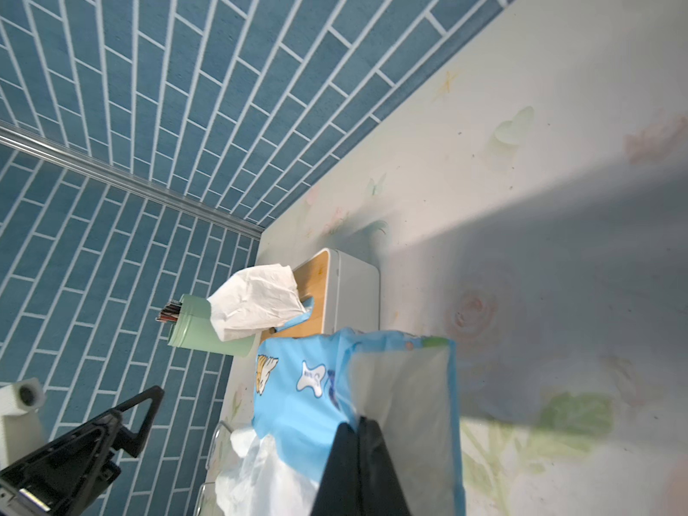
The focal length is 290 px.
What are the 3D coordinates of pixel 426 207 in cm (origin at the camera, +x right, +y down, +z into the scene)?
(9.2, -5.2, 32.2)

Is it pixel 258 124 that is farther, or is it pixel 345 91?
pixel 258 124

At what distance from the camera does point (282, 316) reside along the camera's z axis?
0.338 metres

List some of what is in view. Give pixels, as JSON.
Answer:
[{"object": "blue film", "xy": [300, 388]}]

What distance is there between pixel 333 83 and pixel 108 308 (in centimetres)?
68.9

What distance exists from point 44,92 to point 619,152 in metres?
0.838

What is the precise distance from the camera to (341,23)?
15.46 inches

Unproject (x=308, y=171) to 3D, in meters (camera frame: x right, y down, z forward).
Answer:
(-0.082, -0.184, 0.680)

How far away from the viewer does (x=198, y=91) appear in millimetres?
515

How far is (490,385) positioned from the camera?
20.6 cm

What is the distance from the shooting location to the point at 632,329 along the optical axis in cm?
15.5

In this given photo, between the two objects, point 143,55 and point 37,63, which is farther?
point 37,63

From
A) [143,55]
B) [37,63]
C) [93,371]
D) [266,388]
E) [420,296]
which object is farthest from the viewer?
[93,371]

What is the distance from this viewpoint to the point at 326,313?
29.0cm

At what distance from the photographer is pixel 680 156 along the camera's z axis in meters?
0.162

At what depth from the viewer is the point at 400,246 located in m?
0.336

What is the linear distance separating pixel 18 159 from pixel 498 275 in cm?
98.2

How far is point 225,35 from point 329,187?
0.866 ft
